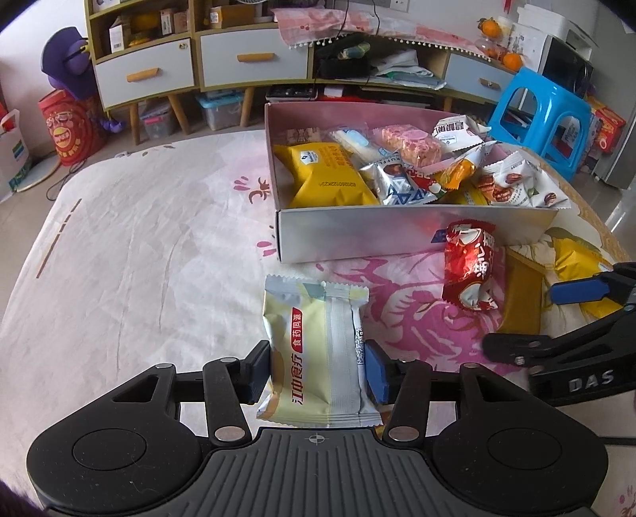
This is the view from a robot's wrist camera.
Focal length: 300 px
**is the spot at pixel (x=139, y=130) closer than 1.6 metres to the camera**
yes

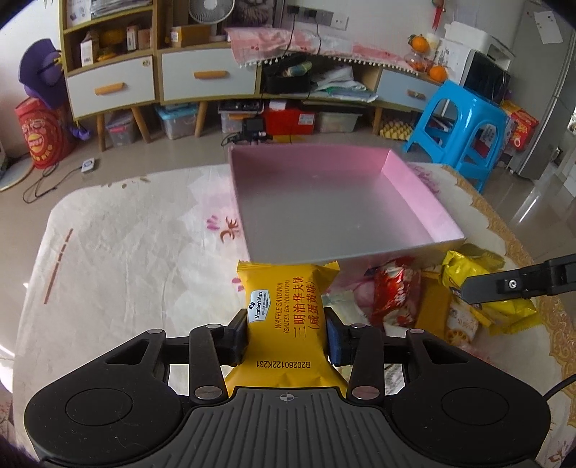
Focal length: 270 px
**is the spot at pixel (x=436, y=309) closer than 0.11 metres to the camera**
no

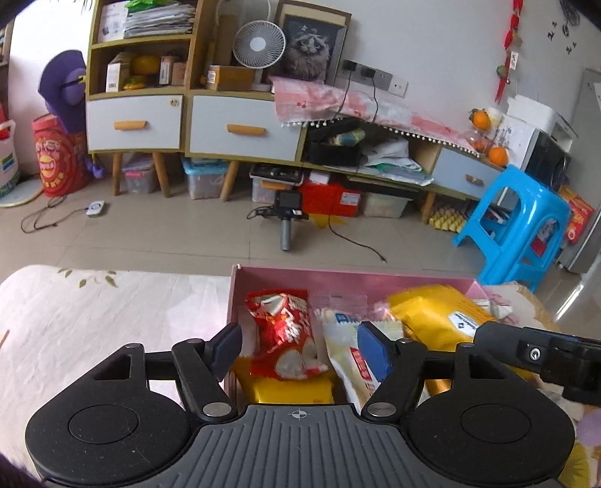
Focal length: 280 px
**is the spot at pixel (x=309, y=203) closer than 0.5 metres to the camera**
no

